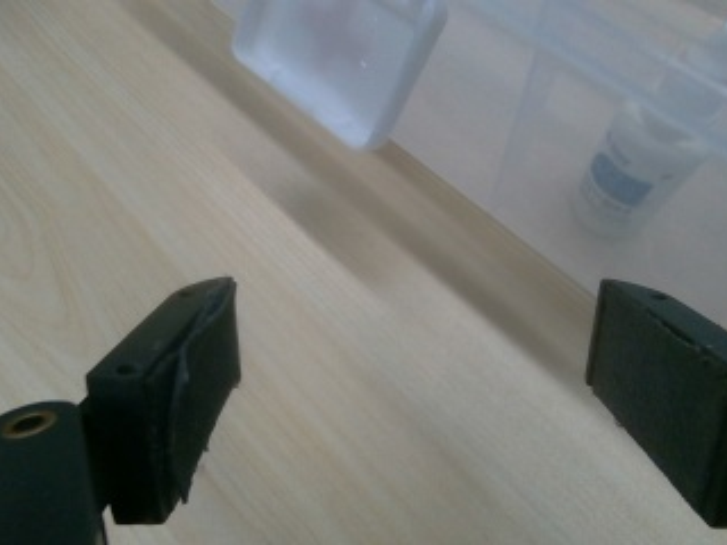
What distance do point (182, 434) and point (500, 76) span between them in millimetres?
217

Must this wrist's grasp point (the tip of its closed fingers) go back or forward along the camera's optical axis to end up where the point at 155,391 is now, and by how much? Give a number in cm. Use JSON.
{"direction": "back", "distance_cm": 4.7}

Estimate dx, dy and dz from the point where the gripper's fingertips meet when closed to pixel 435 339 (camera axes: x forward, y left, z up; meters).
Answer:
(0.068, -0.016, -0.018)

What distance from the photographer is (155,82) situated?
241 mm

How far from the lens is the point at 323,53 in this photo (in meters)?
0.16

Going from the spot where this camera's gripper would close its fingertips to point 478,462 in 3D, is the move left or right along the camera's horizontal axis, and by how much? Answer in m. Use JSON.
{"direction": "right", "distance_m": 0.028}

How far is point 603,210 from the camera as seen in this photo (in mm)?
181

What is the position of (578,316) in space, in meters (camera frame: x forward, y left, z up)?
(0.181, -0.079, -0.016)

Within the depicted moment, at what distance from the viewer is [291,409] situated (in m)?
0.17

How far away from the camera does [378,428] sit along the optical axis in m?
0.17

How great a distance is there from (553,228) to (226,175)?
13.9 cm

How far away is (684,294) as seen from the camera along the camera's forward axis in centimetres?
18.3

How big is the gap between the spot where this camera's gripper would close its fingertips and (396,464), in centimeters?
7.6

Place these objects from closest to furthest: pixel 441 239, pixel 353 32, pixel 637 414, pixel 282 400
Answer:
pixel 637 414
pixel 353 32
pixel 282 400
pixel 441 239

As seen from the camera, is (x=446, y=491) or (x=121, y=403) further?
(x=446, y=491)

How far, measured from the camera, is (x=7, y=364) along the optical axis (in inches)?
7.24

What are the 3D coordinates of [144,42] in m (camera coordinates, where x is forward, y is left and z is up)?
(0.253, 0.113, 0.119)

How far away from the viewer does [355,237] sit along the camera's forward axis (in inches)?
7.84

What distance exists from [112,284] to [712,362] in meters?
0.20

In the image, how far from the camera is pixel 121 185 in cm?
21.6

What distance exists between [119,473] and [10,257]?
0.18 metres

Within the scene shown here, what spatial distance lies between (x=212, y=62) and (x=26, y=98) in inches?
3.63

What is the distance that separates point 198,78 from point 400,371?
0.17 metres

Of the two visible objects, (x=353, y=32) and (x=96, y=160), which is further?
(x=96, y=160)

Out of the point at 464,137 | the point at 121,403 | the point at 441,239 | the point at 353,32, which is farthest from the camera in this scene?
the point at 464,137

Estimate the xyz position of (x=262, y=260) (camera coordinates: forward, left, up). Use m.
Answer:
(0.197, 0.040, 0.005)

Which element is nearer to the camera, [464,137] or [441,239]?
[441,239]
